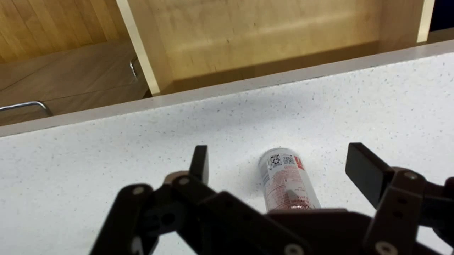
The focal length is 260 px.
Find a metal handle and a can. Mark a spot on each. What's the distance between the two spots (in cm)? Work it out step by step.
Metal handle: pixel (33, 103), depth: about 41.9 cm
Can: pixel (289, 193), depth: about 26.5 cm
Offset across the image: about 39.2 cm
Depth offset = 41.9 - 26.5 = 15.4 cm
Straight-line distance = sqrt(offset across the image^2 + depth offset^2) = sqrt(39.2^2 + 15.4^2) = 42.1 cm
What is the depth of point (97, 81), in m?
0.551
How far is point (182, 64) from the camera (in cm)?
43.0
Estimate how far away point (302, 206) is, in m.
0.250
